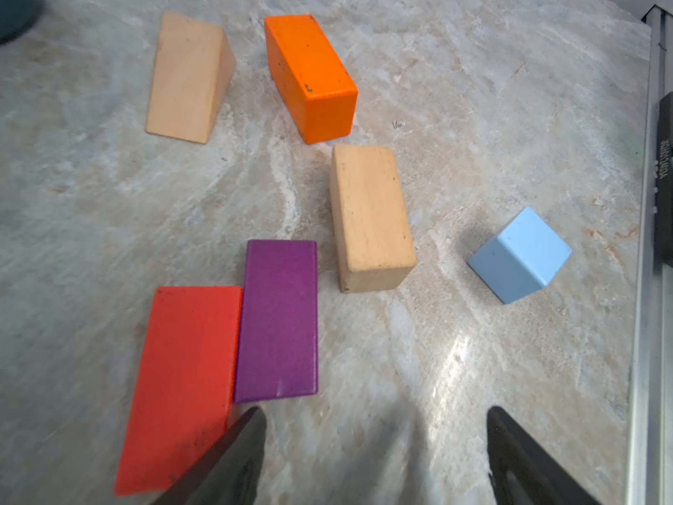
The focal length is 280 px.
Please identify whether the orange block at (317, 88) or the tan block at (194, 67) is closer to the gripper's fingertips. the orange block
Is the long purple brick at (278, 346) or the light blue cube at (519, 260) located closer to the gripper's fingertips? the long purple brick
